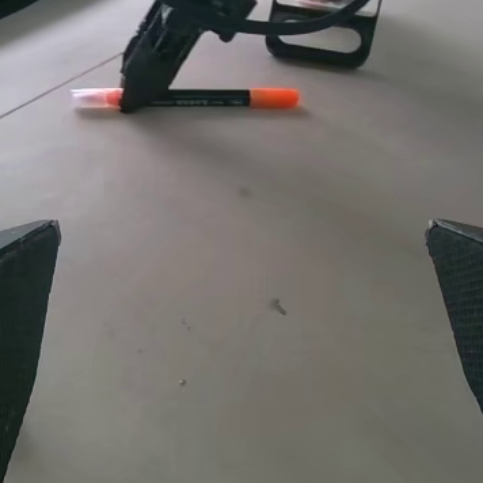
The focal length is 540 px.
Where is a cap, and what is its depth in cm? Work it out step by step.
Position in the image: (263, 98)
Edges: (251, 98), (299, 98)
Apparent span = 299 - 251 = 48 px
Actual span: about 3.0 cm
Depth = focal length * actual span / apparent span = 540 * 3.0 / 48 = 33.8 cm
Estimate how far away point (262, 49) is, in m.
0.406
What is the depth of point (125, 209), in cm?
25.3
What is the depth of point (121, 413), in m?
0.173
